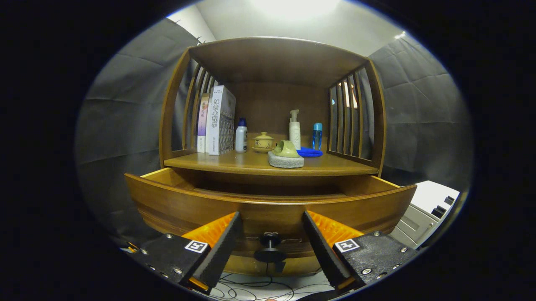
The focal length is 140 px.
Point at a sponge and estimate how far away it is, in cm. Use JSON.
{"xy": [283, 162], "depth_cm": 27.4}
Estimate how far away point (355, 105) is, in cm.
38.5
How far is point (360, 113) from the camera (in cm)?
33.8
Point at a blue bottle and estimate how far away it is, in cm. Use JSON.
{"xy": [317, 126], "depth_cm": 48.9}
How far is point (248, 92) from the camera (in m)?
0.56
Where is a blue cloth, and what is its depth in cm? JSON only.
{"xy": [306, 151], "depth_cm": 43.8}
